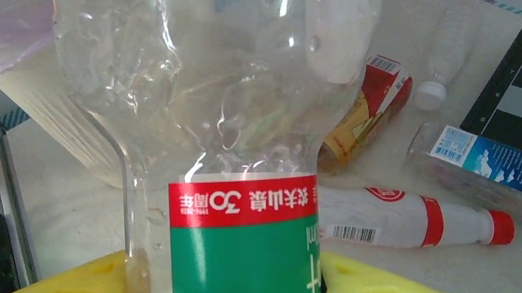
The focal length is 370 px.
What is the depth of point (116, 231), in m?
0.432
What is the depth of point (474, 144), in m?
0.342
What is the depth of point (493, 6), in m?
0.520
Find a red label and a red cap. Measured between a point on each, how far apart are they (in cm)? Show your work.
Red label: at (389, 196), depth ≈ 33.1 cm
Red cap: at (504, 229), depth ≈ 31.7 cm
Gap across the image ≈ 9.8 cm
Depth gap = 33.1 - 31.7 = 1.4 cm
Distance = √(gap across the image² + depth gap²) = √(9.8² + 1.4²) = 9.9 cm
